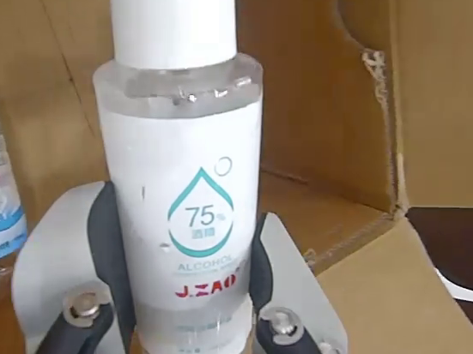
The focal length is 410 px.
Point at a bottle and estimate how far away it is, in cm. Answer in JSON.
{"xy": [180, 99], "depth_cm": 8.8}
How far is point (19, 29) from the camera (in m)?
0.256
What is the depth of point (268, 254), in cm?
11.4
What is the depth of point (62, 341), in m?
0.082
